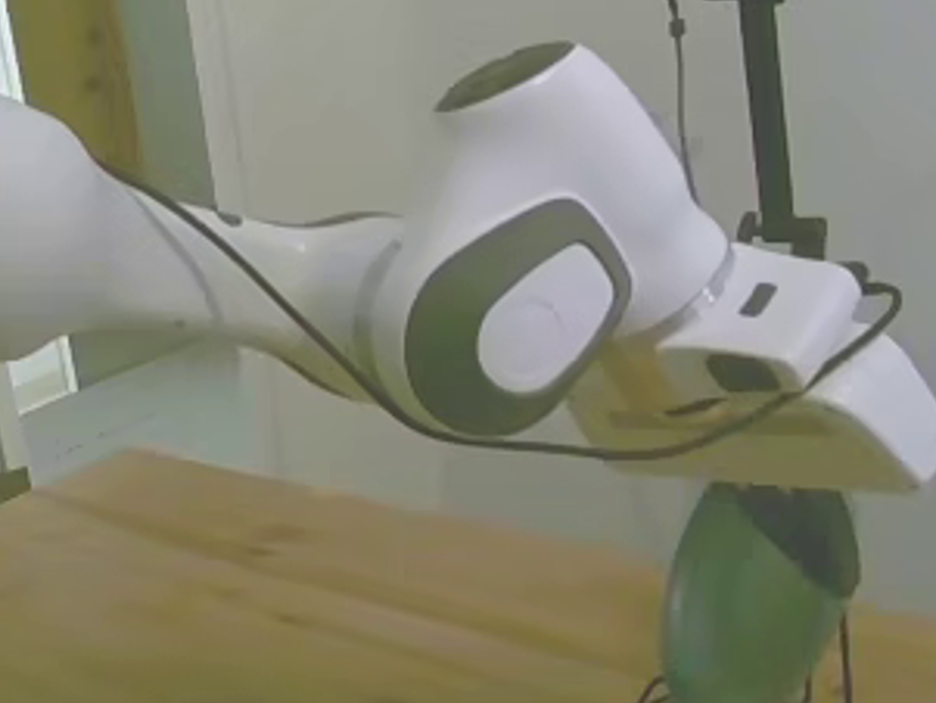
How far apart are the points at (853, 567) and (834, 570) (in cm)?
1.3
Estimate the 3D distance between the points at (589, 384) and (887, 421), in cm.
16.3
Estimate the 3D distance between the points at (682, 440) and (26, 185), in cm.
37.6
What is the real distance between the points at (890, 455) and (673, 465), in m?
0.140
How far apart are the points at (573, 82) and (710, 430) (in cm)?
20.1
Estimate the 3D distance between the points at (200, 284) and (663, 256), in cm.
21.0
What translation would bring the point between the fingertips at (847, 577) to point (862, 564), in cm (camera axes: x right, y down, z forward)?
0.6, -0.8, -0.6
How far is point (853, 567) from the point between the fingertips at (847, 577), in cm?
1.4
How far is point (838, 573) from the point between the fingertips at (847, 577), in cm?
2.1
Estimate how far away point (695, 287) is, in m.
0.547
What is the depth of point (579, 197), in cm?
52.1
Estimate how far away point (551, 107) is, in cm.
51.6
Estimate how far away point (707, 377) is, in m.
0.551
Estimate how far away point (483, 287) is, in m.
0.494
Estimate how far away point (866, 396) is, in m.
0.523
